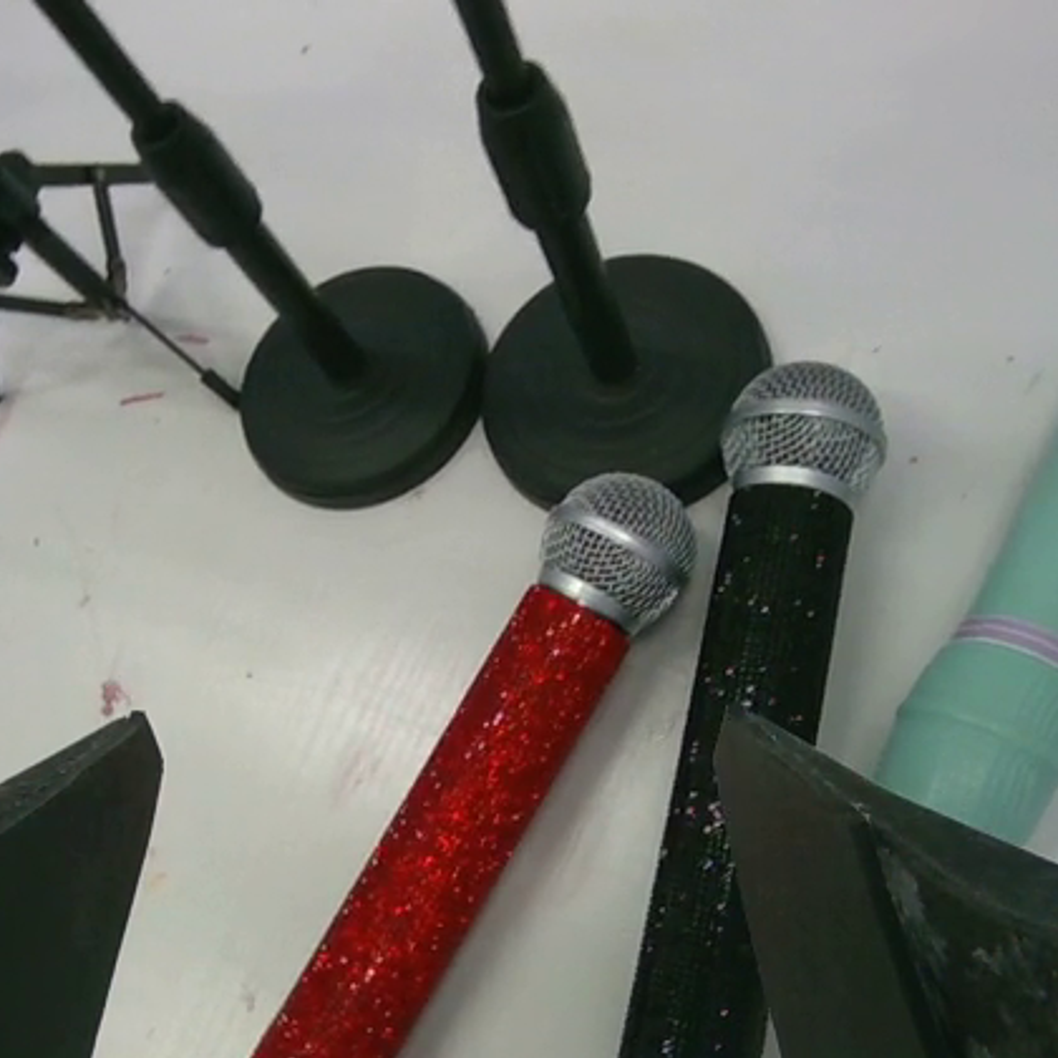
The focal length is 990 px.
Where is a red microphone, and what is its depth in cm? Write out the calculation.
Pixel: (615, 542)
Endpoints: (418, 777), (519, 838)
Size in the image = √((519 − 418)² + (838 − 777)²) = 118 px
True size ≈ 3.7 cm
Distance from the camera = focal length × true size ÷ size in the image = 990 × 3.7 ÷ 118 = 31.0 cm
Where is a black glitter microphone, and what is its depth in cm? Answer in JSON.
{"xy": [802, 442], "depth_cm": 30.0}
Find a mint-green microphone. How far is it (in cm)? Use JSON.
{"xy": [986, 724], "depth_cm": 26.0}
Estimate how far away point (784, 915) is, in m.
0.119
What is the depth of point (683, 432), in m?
0.347
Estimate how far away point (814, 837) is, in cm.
10.8
